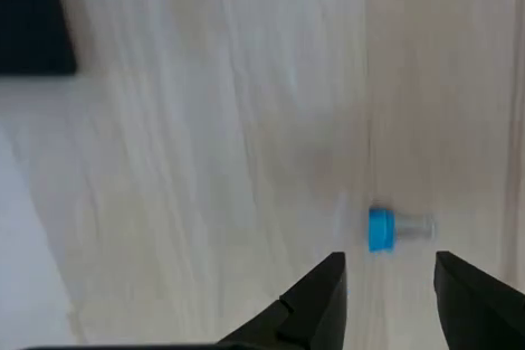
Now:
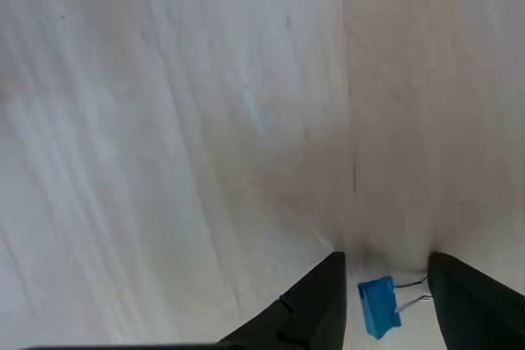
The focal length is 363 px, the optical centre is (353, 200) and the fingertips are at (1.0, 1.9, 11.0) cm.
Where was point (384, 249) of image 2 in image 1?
[391, 203]
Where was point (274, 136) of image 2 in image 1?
[310, 118]
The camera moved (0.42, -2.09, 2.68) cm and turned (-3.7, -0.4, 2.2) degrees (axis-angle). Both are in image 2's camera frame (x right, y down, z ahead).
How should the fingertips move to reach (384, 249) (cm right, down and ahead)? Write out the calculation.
Same point in image 1: (391, 203)
Lens distortion: small
Without the rotation = (391, 203) rotated by (3.7, 0.4, -2.2) degrees = (393, 178)
Disparity in y = 178 − 249 = -71 px
Pixels from centre = 178 − 200 = -22 px
Depth = (focal length × move down − pixels from centre × move ahead) ÷ disparity = (363 × (-2.09) − (-22) × 2.68) ÷ (-71) = (-758.67 − (-58.96)) ÷ (-71) = -699.71 ÷ (-71) = 9.9 cm
Right of the camera = (x − centre x) × depth ÷ focal length = (384 − 353) × 9.9 ÷ 363 = 0.8 cm
Down from the camera = (y − centre y) × depth ÷ focal length = (249 − 200) × 9.9 ÷ 363 = 1.3 cm
From the fingertips = (right, down, depth) − fingertips = (0.8, 1.3, 9.9) − (1.0, 1.9, 11.0) = (-0.2, -0.6, -1.1) cm
Between the fingers? yes
